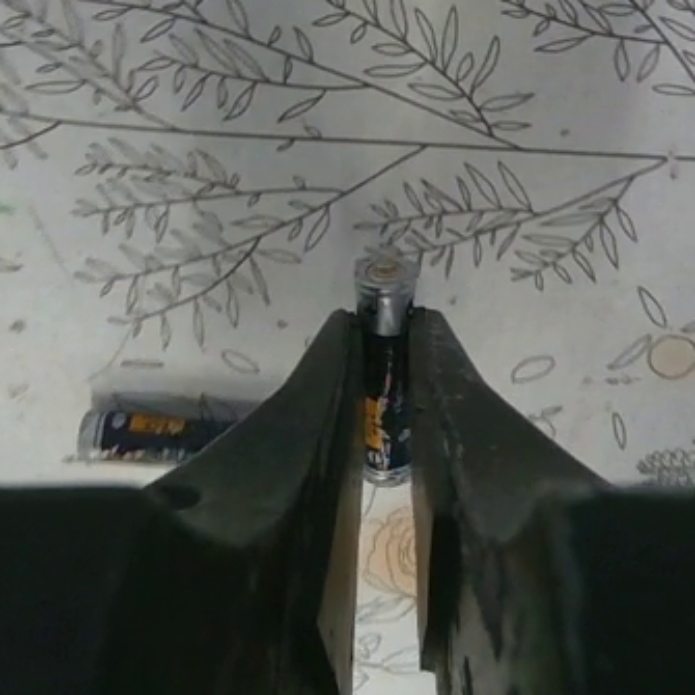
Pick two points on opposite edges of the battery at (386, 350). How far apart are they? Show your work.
Real size ~ 4.2 cm
Edges: (386, 252), (386, 484)
Apparent size = 484 - 252 = 232 px
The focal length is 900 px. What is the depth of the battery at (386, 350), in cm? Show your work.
Distance = focal length * real size / apparent size = 900 * 4.2 / 232 = 16.3 cm
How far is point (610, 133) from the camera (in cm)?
14.8
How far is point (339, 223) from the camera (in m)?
0.157
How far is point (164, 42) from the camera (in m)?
0.145
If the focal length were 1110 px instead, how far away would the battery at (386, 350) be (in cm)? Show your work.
Distance = focal length * real size / apparent size = 1110 * 4.2 / 232 = 20.1 cm
